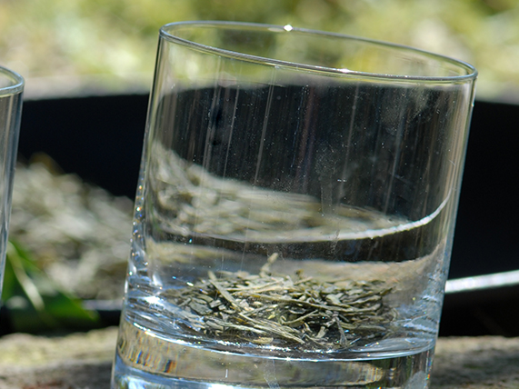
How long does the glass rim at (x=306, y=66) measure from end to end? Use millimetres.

80

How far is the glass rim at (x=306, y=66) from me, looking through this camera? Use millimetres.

354

